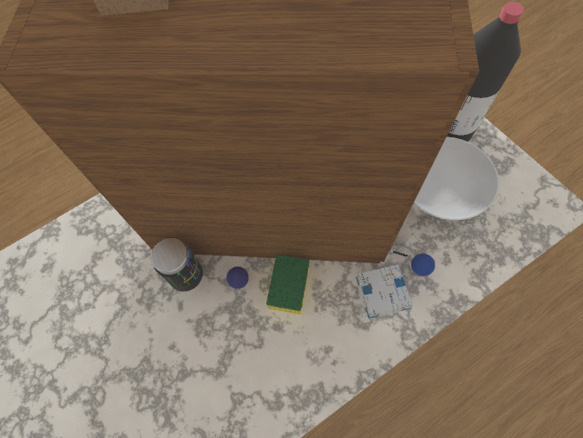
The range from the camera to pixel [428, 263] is 31.6 inches.
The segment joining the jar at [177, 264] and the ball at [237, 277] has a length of 4.8 inches.
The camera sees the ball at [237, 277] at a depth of 31.6 inches.
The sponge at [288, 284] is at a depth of 31.5 inches.
